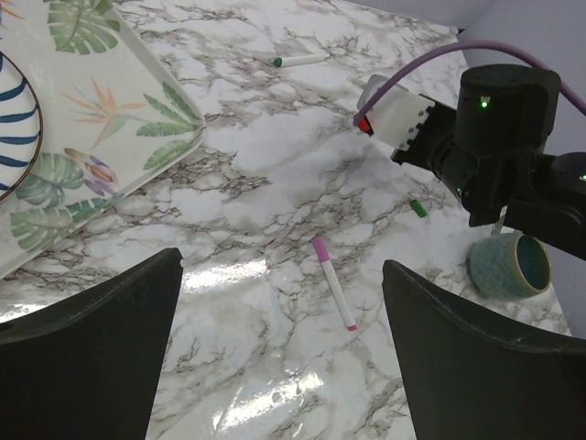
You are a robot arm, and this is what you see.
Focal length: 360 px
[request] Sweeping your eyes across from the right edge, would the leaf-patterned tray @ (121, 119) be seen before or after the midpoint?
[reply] after
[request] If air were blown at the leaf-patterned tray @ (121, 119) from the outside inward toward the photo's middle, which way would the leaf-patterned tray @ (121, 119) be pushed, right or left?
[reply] right
